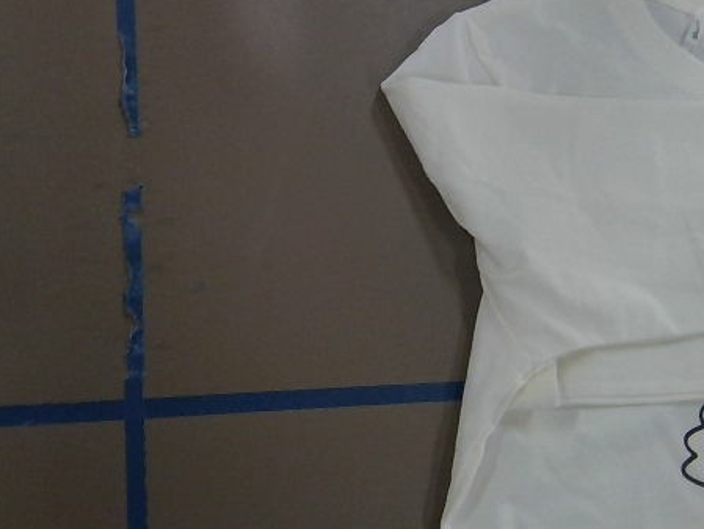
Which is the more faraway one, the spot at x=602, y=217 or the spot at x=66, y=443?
spot at x=602, y=217

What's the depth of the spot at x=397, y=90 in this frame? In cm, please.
42.2

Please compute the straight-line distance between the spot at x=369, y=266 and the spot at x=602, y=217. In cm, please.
14.5

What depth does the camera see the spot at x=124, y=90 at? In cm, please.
38.4

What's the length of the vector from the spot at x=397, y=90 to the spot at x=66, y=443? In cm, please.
26.0

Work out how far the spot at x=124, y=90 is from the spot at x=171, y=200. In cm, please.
6.6

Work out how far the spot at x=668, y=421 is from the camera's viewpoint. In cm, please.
41.6

